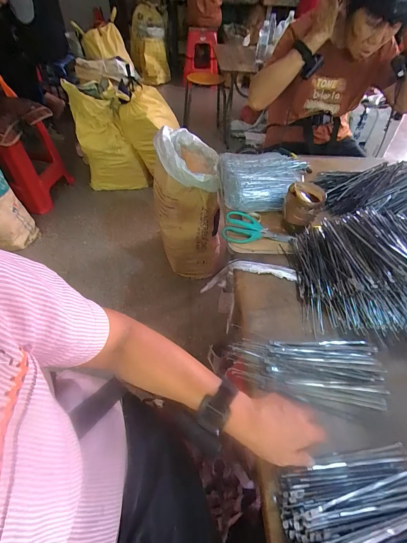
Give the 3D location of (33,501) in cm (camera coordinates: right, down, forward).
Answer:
(-13.3, 17.9, 21.2)

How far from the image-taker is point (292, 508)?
332 millimetres

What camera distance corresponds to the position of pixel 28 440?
0.682ft

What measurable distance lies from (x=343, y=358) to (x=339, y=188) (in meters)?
0.53

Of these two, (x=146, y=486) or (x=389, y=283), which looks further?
(x=389, y=283)

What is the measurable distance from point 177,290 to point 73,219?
0.75 m

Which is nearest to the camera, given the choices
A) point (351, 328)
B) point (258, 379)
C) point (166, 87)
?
point (258, 379)

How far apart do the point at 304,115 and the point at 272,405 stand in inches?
41.29

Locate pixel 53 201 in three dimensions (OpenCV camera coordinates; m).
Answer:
(-0.861, -0.400, 1.563)

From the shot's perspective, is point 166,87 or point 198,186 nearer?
point 198,186

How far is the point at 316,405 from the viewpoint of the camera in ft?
1.39

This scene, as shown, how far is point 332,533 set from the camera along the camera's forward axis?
0.30 meters

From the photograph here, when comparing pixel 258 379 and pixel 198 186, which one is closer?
pixel 258 379

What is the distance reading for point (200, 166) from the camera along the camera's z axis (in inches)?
47.24

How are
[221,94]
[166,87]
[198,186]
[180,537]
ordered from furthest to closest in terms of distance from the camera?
1. [166,87]
2. [221,94]
3. [198,186]
4. [180,537]

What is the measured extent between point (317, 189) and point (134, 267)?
95.1cm

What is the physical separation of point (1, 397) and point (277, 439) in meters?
0.29

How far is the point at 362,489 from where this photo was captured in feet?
1.14

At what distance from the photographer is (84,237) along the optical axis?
1465 millimetres

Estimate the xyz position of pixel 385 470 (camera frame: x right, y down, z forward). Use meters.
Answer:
(0.245, 0.269, 0.368)

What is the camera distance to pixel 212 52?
2157 millimetres

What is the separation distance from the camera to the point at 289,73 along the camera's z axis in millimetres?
853

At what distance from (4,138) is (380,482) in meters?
1.61
